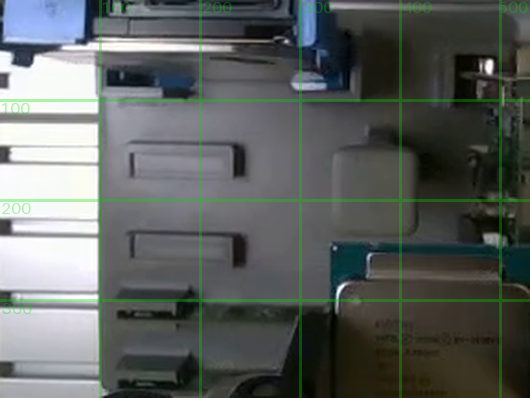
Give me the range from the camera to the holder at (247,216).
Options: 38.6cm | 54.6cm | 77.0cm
38.6cm
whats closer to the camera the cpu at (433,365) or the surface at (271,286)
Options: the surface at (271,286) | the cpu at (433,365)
the cpu at (433,365)
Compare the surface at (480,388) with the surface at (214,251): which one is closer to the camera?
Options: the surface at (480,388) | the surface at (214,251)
the surface at (480,388)
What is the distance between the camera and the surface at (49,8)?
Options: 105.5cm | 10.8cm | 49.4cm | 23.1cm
23.1cm
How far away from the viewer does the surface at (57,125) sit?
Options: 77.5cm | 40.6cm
40.6cm
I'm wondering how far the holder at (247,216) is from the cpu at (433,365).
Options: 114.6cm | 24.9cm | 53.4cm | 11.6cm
24.9cm
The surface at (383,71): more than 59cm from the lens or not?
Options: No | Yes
No
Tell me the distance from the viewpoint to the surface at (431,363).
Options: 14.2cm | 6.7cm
14.2cm
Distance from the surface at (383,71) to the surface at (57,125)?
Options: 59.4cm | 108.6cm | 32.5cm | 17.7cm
17.7cm
